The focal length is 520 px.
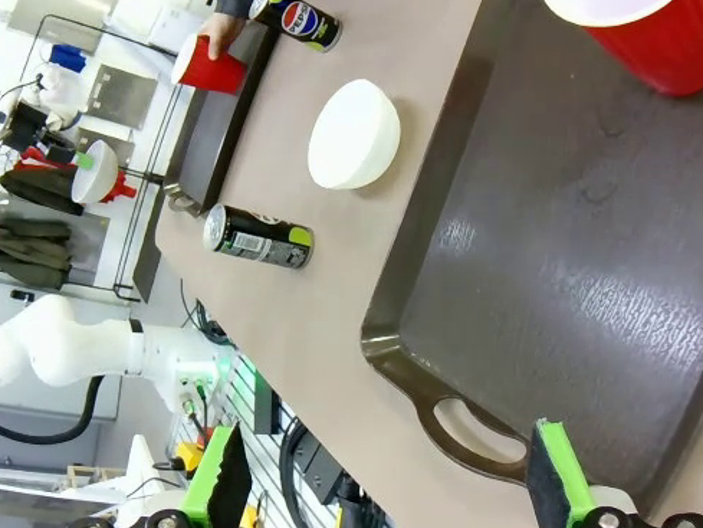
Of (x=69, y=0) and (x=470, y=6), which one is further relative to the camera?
(x=69, y=0)

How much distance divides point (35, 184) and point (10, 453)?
2471mm

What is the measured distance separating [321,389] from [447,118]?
0.295m

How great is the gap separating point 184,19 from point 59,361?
3939 mm

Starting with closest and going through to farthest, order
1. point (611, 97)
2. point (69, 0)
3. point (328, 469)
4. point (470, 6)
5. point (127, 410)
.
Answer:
point (611, 97) < point (470, 6) < point (328, 469) < point (69, 0) < point (127, 410)

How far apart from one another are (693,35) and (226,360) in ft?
3.170

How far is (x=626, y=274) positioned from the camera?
297 millimetres

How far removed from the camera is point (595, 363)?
0.992 feet

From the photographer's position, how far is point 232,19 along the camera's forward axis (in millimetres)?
793

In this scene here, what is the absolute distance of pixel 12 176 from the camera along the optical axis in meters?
3.674

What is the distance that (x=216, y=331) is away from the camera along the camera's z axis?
1036 mm

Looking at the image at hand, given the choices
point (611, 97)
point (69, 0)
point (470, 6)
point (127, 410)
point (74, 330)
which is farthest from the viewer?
point (127, 410)

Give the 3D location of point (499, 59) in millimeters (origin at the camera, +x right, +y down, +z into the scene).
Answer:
(126, -178, 417)

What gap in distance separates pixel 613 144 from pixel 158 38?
4.389m

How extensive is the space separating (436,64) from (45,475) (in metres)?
5.134

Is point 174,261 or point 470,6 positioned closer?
point 470,6

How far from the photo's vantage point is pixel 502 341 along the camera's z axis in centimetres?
36.5

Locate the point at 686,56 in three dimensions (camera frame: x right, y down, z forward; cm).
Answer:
(18.6, -12.0, 23.6)

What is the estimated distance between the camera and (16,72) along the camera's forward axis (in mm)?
3419

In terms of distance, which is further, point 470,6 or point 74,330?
point 74,330

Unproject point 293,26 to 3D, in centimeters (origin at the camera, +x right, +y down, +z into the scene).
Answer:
(-7.7, -30.6, 62.6)

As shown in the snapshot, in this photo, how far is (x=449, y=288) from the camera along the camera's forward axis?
417 millimetres

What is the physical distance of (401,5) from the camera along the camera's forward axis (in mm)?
559
